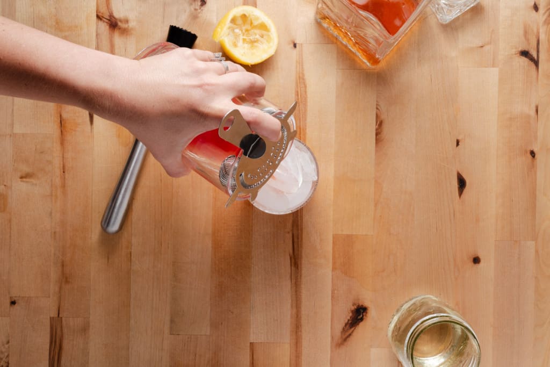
Prompt: How far does point (544,222) sit from the lemon half near (246,35)? Answer in a sentence.
Response: Measured in 3D, the distance from the lemon half near (246,35) to point (544,222) is 36.8 centimeters.

Prompt: Find the depth of the lemon half. Answer in a sentence.
Response: The estimated depth of the lemon half from the camera is 74.5 centimeters.

Prompt: Depth reading at point (544,222)? Answer in a sentence.
Response: The distance from the camera to point (544,222) is 76.9 centimeters.

